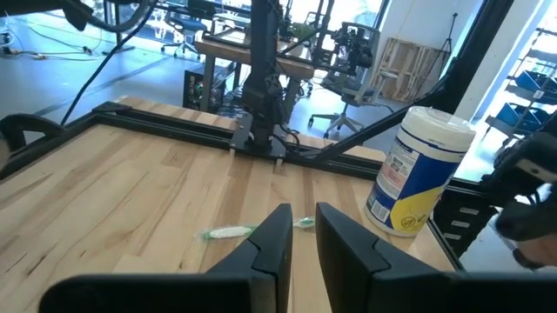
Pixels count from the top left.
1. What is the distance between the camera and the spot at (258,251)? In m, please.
0.066
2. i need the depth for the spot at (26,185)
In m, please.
0.416
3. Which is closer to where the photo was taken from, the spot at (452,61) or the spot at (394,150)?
spot at (394,150)
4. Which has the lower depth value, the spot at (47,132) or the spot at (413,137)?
spot at (413,137)
